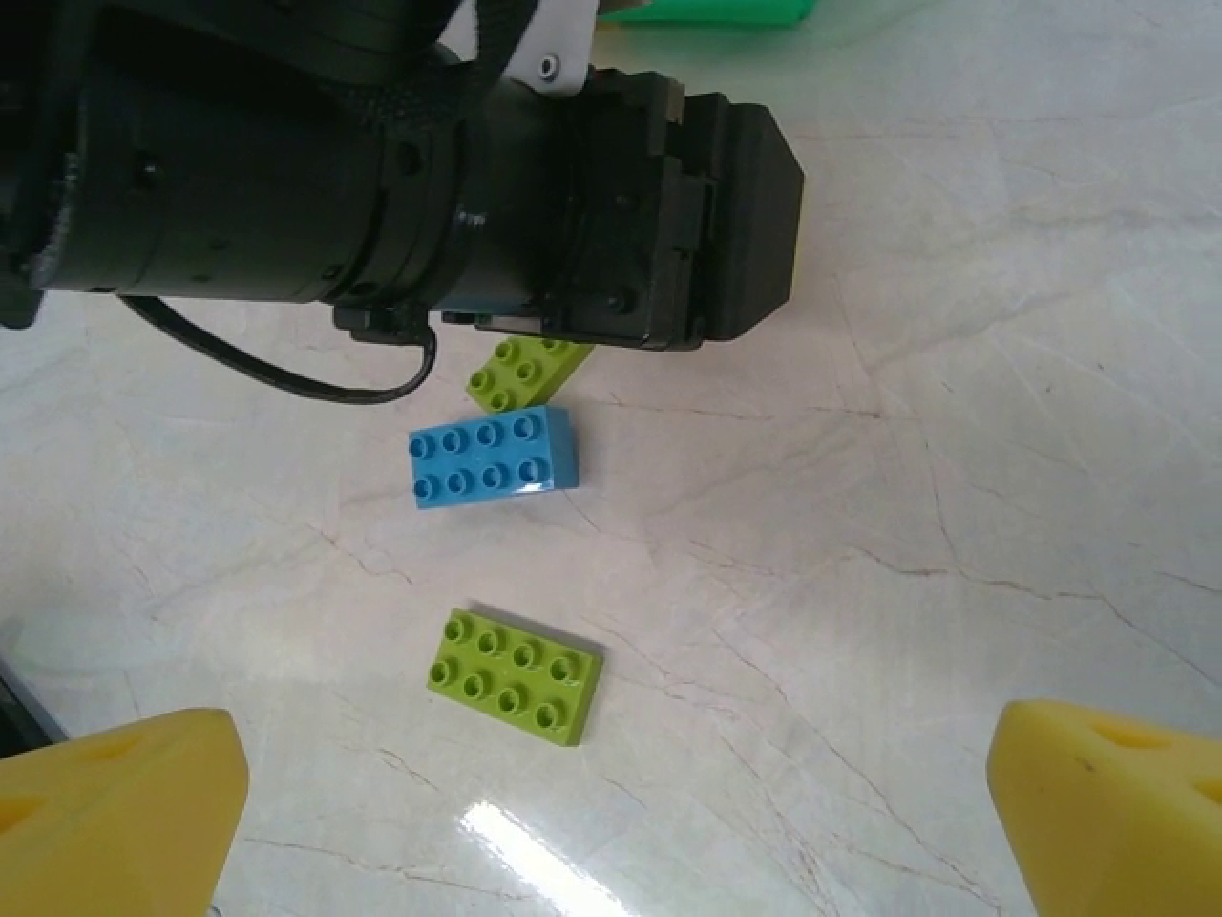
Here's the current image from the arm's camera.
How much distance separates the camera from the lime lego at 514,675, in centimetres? 26.6
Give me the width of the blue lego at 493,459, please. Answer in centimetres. 3.0
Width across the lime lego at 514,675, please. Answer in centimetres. 3.1
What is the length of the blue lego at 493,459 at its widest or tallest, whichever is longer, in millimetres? 69
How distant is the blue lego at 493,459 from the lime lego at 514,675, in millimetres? 80
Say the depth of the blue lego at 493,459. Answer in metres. 0.286
